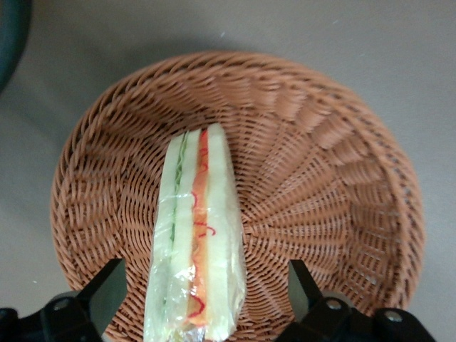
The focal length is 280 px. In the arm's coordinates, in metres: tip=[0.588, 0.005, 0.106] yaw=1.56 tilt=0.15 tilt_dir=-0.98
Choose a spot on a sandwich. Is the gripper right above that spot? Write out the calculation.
Sandwich: at (196, 234)
Where the gripper would land: (209, 263)
Offset right in the image ≈ -0.010 m
Offset up in the image ≈ 0.013 m
Image right, in the arm's axes = (cos(yaw), sin(yaw)) = (cos(1.56), sin(1.56)) = (0.011, 1.000)
Image up, in the arm's axes = (-sin(yaw), cos(yaw)) = (-1.000, 0.011)
Move = offset right * image right + offset up * image up = -0.010 * (0.011, 1.000) + 0.013 * (-1.000, 0.011) = (-0.013, -0.010) m
Target = tip + move = (0.588, 0.005) + (-0.013, -0.010) = (0.575, -0.005) m
Distance to move = sqrt((-0.013)^2 + (-0.010)^2) = 0.016 m
Lined up (within 0.02 m)? 0.016 < 0.02, so yes
